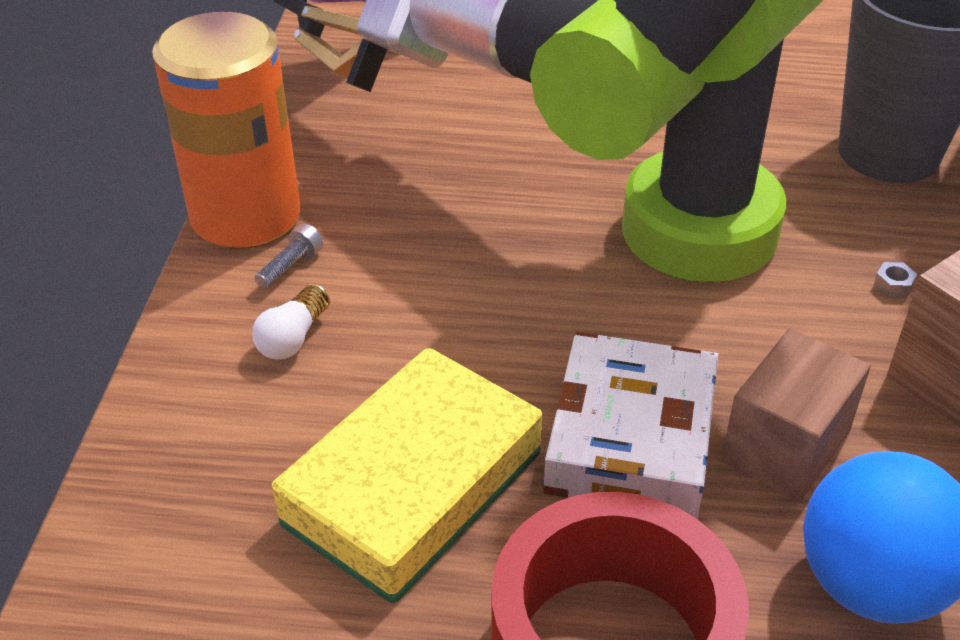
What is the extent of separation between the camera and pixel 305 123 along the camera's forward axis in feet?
2.587

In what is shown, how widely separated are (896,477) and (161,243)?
1.522 metres

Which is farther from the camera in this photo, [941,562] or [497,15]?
[497,15]

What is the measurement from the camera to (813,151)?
76.3cm

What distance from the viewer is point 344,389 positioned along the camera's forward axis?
0.613 m

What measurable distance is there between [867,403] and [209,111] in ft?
1.227

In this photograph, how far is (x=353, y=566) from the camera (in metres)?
0.522

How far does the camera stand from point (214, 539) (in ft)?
1.789

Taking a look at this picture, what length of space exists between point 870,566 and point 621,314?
0.222 metres

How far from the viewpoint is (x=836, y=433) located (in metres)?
0.559

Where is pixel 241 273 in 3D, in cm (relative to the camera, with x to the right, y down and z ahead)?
(-13.7, -2.7, 67.9)

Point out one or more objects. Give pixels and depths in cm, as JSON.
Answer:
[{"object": "block", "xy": [794, 413], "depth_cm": 53.5}, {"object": "bulb", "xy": [289, 323], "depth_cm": 61.4}]

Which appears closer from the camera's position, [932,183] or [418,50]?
[418,50]

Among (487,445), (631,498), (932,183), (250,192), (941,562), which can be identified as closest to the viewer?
(941,562)

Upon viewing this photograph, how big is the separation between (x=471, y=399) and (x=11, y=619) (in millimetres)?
226

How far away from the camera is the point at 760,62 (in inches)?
23.36

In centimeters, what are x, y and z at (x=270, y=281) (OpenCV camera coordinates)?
(-11.7, -2.2, 66.1)

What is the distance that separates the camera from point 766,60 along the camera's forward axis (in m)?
0.595
